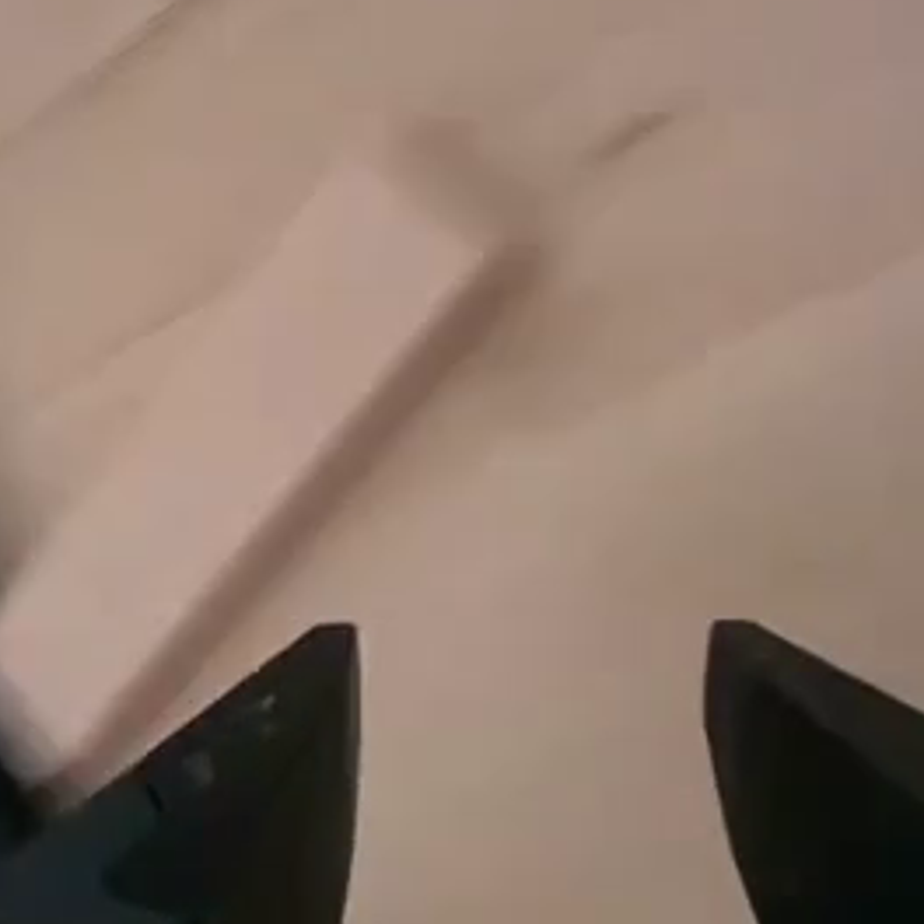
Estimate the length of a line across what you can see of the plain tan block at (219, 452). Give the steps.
Real span: about 3.0 cm
Edge pixels: (152, 399), (300, 517)
Apparent span = sqrt((300 - 152)^2 + (517 - 399)^2) = 189 px
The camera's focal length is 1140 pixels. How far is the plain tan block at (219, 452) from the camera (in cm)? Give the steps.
Depth = focal length * real span / apparent span = 1140 * 3.0 / 189 = 18.1 cm
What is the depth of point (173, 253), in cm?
19.1
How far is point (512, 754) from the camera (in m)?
0.17
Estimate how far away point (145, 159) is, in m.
0.19
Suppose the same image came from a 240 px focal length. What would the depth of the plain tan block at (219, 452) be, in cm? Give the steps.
Depth = focal length * real span / apparent span = 240 * 3.0 / 189 = 3.8 cm
